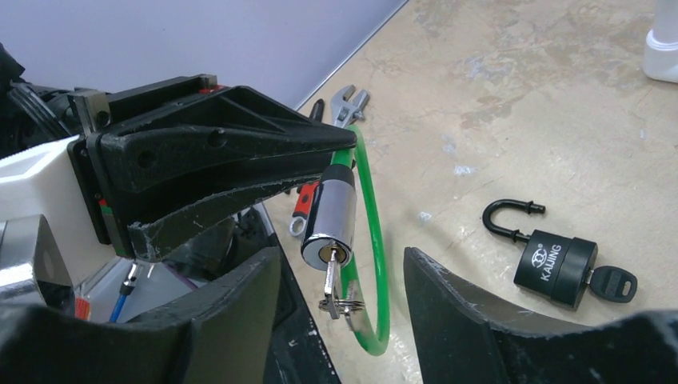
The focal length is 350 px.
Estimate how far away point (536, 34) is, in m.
0.416
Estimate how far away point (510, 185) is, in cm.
35.6
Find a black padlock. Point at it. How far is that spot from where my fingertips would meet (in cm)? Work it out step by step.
Where the fingertips would meet: at (340, 258), depth ≈ 14.8 cm
Black padlock: at (554, 272), depth ≈ 27.7 cm
Forward = object depth - fingertip depth = 27.7 - 14.8 = 12.9 cm
Right of the fingertips ≈ 17.0 cm
Down from the fingertips ≈ 3.5 cm
Distance = √(forward² + right² + down²) = √(12.9² + 17.0² + 3.5²) = 21.6 cm
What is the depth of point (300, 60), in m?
0.644
